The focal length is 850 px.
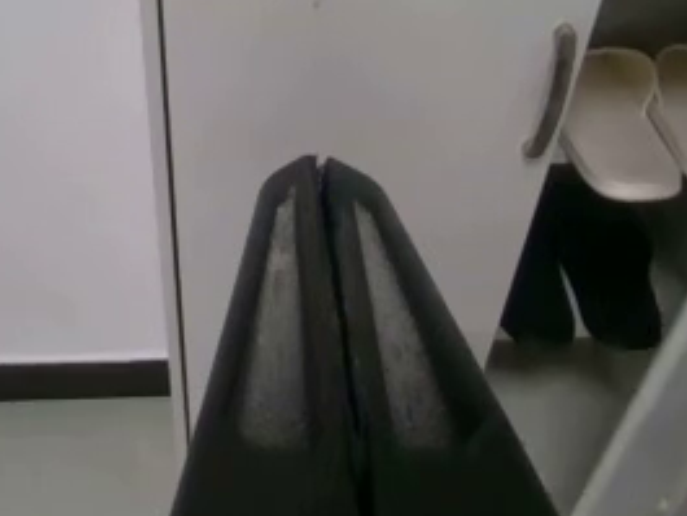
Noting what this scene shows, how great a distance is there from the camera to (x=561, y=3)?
0.49 m

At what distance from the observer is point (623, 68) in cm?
68.4

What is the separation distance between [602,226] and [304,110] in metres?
0.48

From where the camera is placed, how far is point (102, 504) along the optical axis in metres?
1.03

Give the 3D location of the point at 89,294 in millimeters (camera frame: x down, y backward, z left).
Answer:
(44, -1002, 308)

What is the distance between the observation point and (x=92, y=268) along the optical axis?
3.183ft

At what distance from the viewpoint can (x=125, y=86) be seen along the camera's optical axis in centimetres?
79.8

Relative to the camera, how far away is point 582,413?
1.03 meters

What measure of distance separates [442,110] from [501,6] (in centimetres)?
7.3

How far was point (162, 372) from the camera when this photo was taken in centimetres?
110.8

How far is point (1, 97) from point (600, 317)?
0.61m

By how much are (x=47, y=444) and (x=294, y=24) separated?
31.43 inches

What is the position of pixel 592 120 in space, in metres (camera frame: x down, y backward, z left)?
(-0.106, -0.666, -0.187)

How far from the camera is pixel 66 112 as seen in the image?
0.81m

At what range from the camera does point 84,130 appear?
82.8cm

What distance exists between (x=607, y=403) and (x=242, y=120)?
0.70m

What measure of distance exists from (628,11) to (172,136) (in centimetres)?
52.2

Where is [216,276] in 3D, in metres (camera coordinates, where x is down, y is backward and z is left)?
(0.012, -0.591, 0.090)
